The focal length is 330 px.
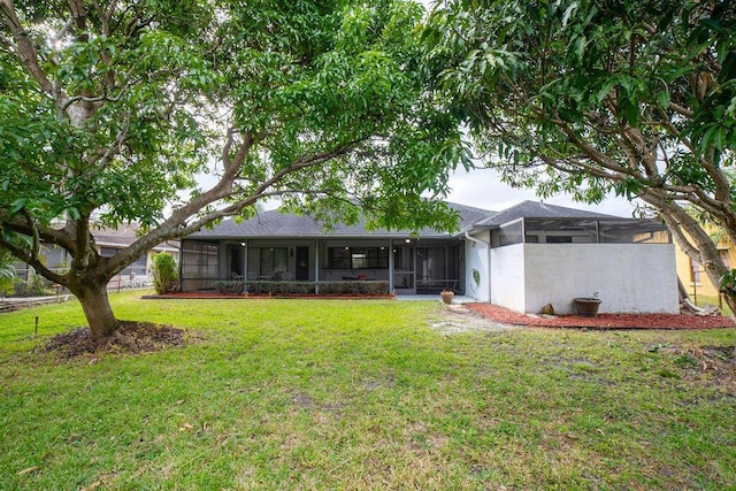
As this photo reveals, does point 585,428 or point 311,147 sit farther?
point 311,147

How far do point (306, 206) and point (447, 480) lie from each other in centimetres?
792

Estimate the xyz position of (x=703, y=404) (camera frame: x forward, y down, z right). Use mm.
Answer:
(3793, 1829, 3863)

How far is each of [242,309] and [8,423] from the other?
7171 mm

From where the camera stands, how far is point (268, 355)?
18.3 feet

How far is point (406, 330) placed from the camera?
7.48 meters

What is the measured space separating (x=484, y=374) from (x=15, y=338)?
906 cm

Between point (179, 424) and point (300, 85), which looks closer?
point (179, 424)

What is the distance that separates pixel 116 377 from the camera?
457 centimetres

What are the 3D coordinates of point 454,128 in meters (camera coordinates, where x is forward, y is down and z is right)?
(4.73, -1.69, 1.25)

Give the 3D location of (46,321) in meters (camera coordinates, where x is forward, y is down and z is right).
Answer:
(8.41, 1.94, -8.22)

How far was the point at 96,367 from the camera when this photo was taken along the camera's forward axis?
4969 millimetres

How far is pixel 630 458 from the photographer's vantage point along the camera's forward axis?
2734 millimetres

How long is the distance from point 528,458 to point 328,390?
232 cm

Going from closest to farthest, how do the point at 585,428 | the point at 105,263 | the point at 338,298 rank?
the point at 585,428 < the point at 105,263 < the point at 338,298

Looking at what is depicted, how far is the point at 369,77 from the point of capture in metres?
4.23

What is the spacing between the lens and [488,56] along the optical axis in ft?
9.31

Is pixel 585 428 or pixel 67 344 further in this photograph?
pixel 67 344

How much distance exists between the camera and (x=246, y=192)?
789cm

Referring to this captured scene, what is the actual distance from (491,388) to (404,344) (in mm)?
2292

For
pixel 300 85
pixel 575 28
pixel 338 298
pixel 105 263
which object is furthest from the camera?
pixel 338 298

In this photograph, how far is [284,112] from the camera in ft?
16.1

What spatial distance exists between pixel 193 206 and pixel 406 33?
16.1ft
